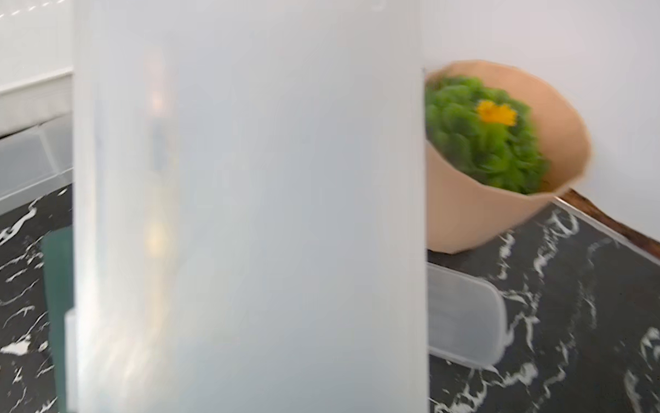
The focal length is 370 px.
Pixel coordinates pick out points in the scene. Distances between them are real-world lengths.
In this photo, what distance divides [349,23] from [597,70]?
0.42m

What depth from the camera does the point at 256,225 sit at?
6.6cm

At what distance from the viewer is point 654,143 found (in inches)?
16.46

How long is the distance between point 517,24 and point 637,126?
0.15 metres

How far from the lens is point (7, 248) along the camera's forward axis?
31.2 cm

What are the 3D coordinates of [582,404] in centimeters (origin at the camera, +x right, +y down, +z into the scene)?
(20.9, 15.8, 34.8)

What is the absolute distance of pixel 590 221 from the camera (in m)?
0.46

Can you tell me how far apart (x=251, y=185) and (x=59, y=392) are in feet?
1.06

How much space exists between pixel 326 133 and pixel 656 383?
1.448ft

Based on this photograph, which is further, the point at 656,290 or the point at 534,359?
the point at 656,290

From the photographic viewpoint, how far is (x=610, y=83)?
1.339 feet

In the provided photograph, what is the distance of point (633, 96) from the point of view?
0.41 meters

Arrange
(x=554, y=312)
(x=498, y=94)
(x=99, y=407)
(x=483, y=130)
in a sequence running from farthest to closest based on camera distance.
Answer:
(x=554, y=312)
(x=498, y=94)
(x=483, y=130)
(x=99, y=407)

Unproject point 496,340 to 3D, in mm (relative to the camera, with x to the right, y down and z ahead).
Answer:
(140, 110, 346)

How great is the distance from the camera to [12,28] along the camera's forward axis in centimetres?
45.4

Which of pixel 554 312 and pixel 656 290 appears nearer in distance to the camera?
pixel 554 312

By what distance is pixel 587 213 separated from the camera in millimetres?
466

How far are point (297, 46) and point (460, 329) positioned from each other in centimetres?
32.7

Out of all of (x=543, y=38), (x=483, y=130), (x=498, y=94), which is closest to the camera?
(x=483, y=130)

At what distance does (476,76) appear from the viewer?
35.9cm

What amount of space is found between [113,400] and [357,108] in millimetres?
67

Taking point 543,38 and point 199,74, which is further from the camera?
point 543,38

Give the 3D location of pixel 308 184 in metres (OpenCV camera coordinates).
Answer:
(-0.005, -0.004, 0.069)
